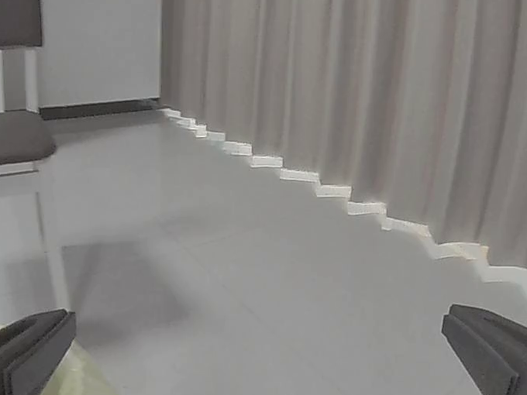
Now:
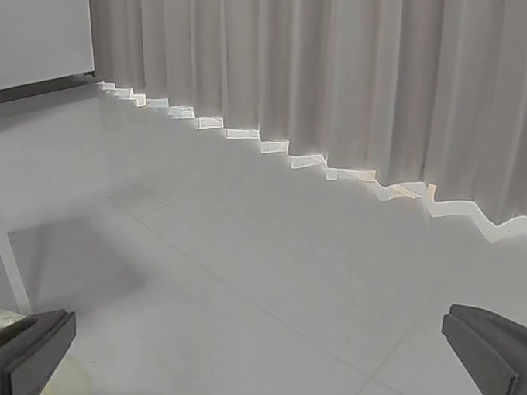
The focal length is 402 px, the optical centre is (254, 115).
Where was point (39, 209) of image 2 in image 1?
[91, 227]
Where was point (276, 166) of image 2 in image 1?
[332, 211]
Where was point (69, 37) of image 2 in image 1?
[139, 63]
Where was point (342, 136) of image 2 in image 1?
[402, 187]
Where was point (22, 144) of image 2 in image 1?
[81, 161]
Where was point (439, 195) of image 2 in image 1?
[493, 259]
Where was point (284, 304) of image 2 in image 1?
[324, 355]
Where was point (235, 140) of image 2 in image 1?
[291, 181]
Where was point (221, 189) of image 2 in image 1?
[273, 229]
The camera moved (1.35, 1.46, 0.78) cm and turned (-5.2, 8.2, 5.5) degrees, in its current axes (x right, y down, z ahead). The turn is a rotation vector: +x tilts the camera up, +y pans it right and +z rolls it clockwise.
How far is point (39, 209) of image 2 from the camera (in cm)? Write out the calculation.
Same point in image 1: (91, 227)
Lens distortion: too large to triangulate
Depth by eye ≈ 118.6 cm
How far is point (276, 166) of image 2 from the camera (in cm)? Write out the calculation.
Same point in image 1: (332, 211)
Lens distortion: small
Corrected for the turn = (332, 211) rotated by (5.2, -8.2, -5.5) degrees = (280, 167)
Disparity in x = 280 − 276 = 4 px, too small to triangulate
Depth by eye ≈ 152.4 cm
